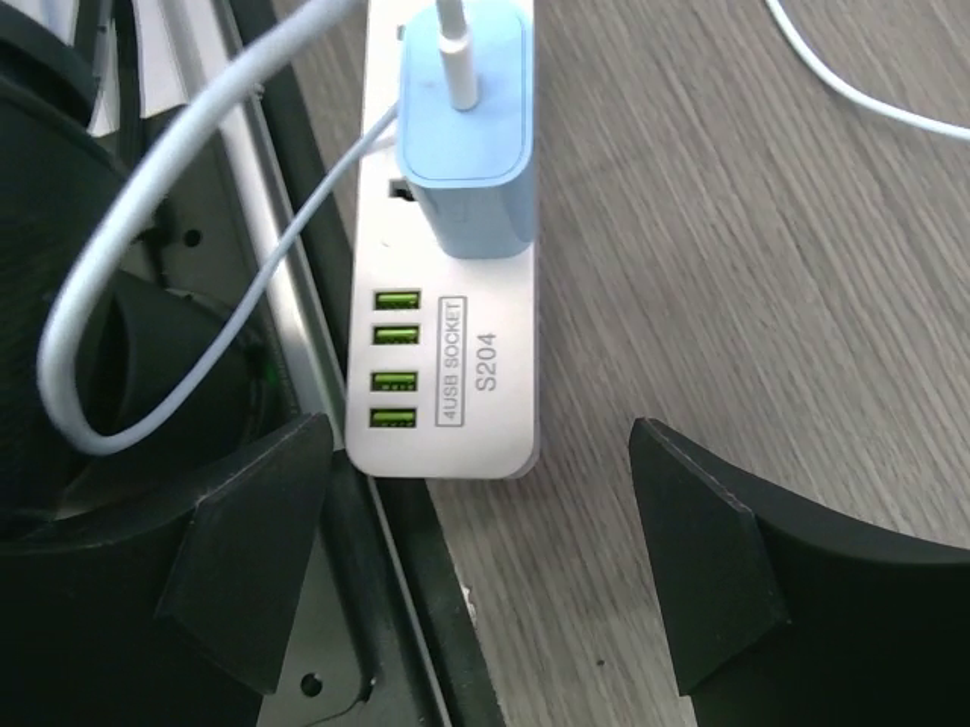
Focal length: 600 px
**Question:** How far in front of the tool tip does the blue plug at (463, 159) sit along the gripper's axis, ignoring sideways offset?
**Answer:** Around 2.1 cm

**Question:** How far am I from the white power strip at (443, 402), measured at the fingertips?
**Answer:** Around 1.2 cm

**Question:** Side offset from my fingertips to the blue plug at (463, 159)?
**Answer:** 0.2 cm left

